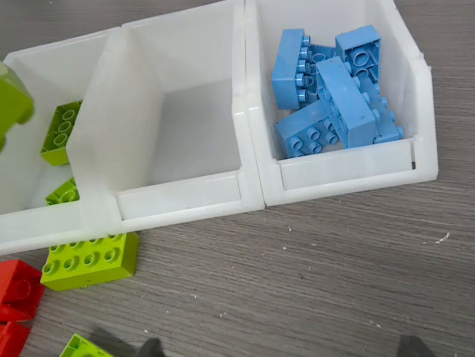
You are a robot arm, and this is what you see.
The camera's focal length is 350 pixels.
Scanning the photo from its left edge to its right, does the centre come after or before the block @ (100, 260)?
After

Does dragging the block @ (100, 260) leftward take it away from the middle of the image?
Yes

